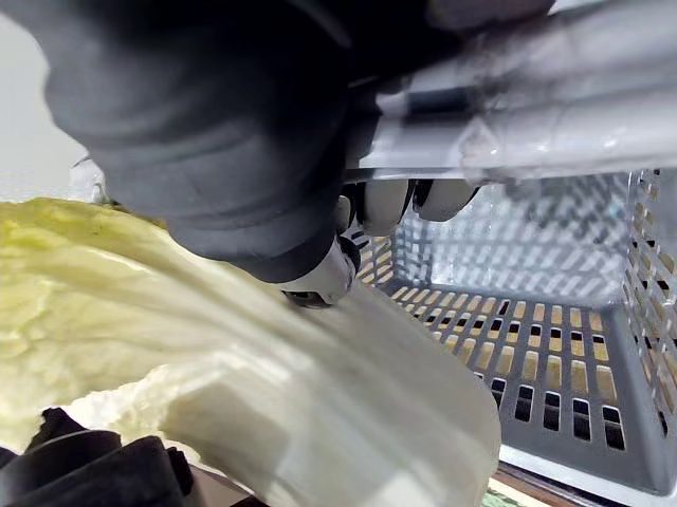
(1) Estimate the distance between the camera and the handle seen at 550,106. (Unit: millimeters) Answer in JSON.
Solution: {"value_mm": 55}
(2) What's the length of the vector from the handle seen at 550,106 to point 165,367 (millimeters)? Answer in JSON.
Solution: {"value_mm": 129}
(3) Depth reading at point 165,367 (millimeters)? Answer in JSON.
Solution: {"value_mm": 113}
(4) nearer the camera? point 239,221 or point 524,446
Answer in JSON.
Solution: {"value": "point 239,221"}
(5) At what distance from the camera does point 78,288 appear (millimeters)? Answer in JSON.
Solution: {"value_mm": 123}
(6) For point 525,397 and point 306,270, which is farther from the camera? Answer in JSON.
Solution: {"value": "point 525,397"}
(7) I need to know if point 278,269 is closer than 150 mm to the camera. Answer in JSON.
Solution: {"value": true}
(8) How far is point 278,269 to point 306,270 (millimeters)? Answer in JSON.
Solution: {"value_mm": 9}
